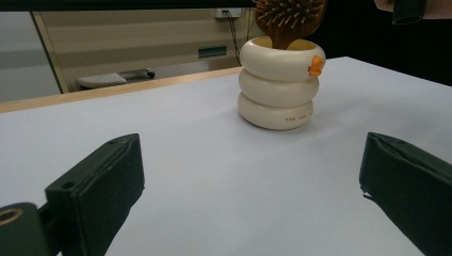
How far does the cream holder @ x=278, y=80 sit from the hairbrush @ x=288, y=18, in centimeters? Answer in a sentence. In the real scene, the hairbrush @ x=288, y=18 and the cream holder @ x=278, y=80 are separated by 7.0 cm, point to point.
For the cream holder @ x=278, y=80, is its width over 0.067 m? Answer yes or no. yes
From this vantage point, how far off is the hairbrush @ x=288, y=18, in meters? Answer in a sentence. The depth of the hairbrush @ x=288, y=18 is 0.258 m.
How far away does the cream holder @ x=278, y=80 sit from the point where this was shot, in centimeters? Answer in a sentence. In this image, the depth of the cream holder @ x=278, y=80 is roughly 26.0 cm.
